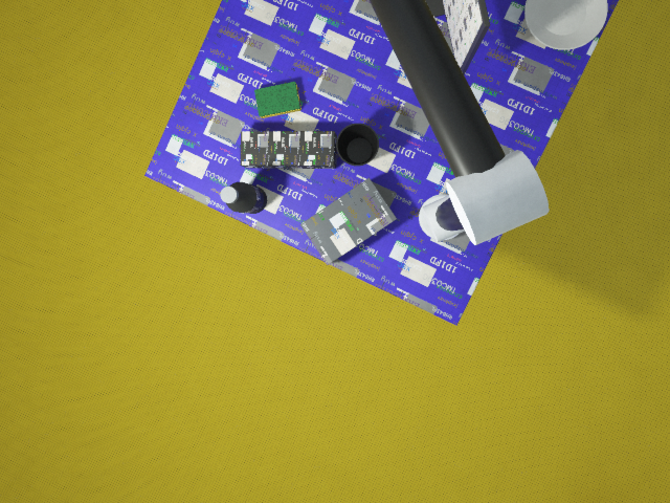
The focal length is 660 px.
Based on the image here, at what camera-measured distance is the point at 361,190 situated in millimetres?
1327

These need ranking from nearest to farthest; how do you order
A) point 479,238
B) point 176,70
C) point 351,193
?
point 479,238 → point 351,193 → point 176,70

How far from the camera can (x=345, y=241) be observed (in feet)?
4.37

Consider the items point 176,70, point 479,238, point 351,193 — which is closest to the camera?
point 479,238

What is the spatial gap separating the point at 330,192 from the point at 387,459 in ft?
4.17

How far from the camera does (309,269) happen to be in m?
2.32

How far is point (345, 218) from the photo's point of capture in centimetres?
133.1

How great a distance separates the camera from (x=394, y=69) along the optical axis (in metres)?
1.39

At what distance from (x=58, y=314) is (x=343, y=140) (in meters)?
1.55

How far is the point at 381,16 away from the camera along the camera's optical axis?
737 millimetres

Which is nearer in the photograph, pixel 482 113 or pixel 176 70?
pixel 482 113

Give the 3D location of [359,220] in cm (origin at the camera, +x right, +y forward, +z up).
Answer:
(4.9, 133.0, 6.2)

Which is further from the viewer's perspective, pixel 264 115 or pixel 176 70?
pixel 176 70

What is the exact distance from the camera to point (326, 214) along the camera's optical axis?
133.4cm

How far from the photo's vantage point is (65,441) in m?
2.41

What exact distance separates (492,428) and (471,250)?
1119 millimetres

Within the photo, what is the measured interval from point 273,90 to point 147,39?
3.861 feet

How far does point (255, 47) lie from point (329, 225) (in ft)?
1.38

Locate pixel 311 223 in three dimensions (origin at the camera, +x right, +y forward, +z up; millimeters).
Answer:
(-48, 1337, 56)

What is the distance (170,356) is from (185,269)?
0.32m

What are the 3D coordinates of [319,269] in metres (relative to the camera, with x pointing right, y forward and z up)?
(-0.054, 2.316, -0.064)

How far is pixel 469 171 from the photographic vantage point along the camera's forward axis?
67.0 centimetres

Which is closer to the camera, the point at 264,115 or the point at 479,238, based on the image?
the point at 479,238
